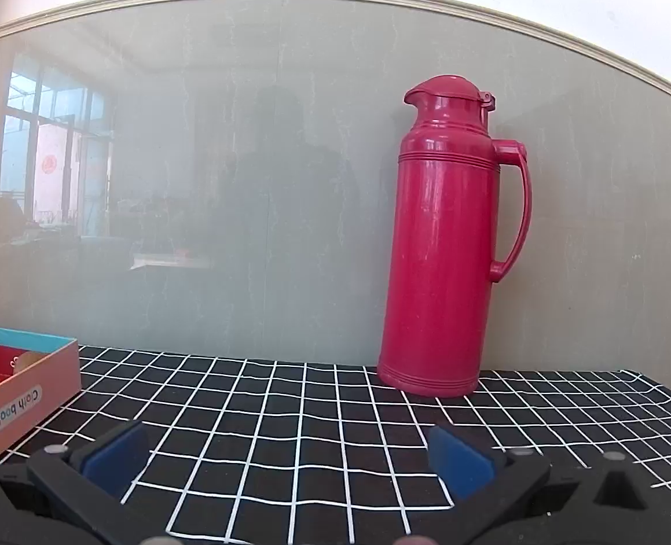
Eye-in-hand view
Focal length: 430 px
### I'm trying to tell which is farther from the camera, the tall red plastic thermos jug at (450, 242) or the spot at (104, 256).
The spot at (104, 256)

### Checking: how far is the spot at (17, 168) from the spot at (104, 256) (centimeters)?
23.3cm

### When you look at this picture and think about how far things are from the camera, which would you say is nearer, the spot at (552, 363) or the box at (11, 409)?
The box at (11, 409)

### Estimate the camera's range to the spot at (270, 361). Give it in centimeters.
56.3cm

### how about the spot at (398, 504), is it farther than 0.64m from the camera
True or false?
False

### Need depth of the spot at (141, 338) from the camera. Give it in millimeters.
589mm

